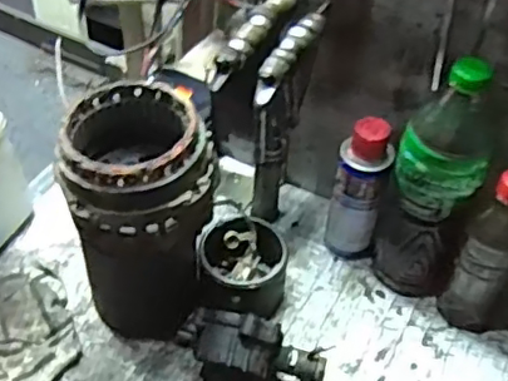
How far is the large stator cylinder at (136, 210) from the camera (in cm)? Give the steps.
Opposite edges: (140, 80), (140, 340)
True span ~ 24.6 cm
Span in the image = 340 - 80 = 260 px
Focal length ~ 700 px
Depth = focal length * true span / span in the image = 700 * 24.6 / 260 = 66.2 cm
